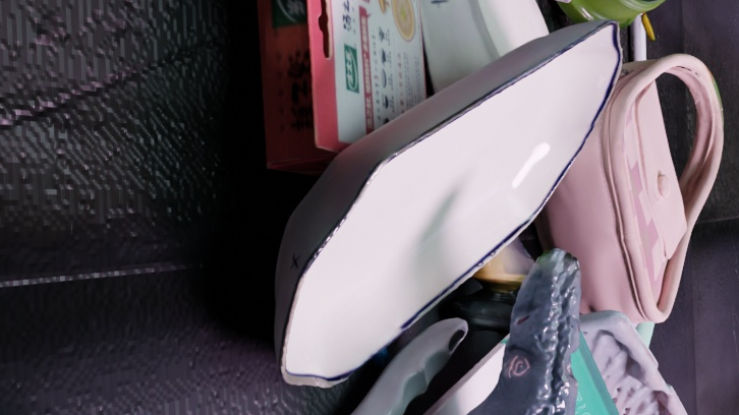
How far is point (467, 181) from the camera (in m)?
0.466
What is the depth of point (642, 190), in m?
0.724
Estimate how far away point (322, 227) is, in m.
0.488
